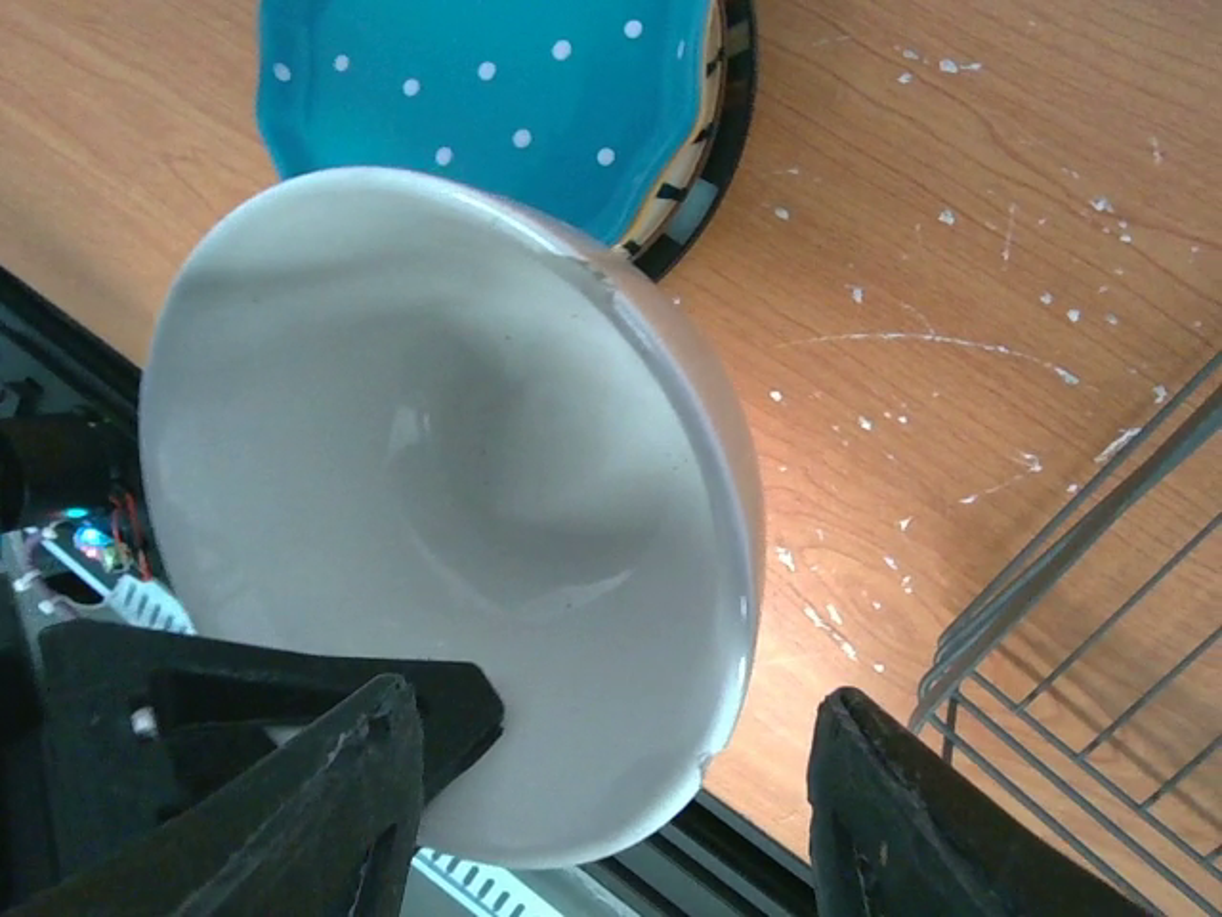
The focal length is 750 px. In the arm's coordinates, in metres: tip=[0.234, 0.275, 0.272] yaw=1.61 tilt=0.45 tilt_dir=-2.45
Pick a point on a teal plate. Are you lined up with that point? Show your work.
Teal plate: pixel (558, 106)
Going straight down, the gripper lands at: (694, 597)
Error right in the picture: about -0.085 m
Error up in the picture: about 0.145 m
Picture right, in the arm's axes = (cos(yaw), sin(yaw)) = (cos(1.61), sin(1.61)) = (-0.039, 0.999)
Picture up, in the arm's axes = (-sin(yaw), cos(yaw)) = (-0.999, -0.039)
Move = error right * picture right + error up * picture up = -0.085 * (-0.039, 0.999) + 0.145 * (-0.999, -0.039) = (-0.142, -0.091) m
Goal = tip + move = (0.234, 0.275) + (-0.142, -0.091) = (0.092, 0.184) m
Length of the move = sqrt((-0.142)^2 + (-0.091)^2) = 0.169 m
Lined up (within 0.02 m)? 0.169 >= 0.02, so no
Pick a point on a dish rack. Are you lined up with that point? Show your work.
Dish rack: pixel (1072, 692)
Going straight down, the gripper lands at: (694, 597)
Error right in the picture: about 0.123 m
Error up in the picture: about -0.102 m
Picture right, in the arm's axes = (cos(yaw), sin(yaw)) = (cos(1.61), sin(1.61)) = (-0.039, 0.999)
Picture up, in the arm's axes = (-sin(yaw), cos(yaw)) = (-0.999, -0.039)
Move = error right * picture right + error up * picture up = 0.123 * (-0.039, 0.999) + (-0.102) * (-0.999, -0.039) = (0.097, 0.127) m
Goal = tip + move = (0.234, 0.275) + (0.097, 0.127) = (0.331, 0.402) m
Length of the move = sqrt(0.097^2 + 0.127^2) = 0.160 m
Lined up (within 0.02 m)? 0.160 >= 0.02, so no
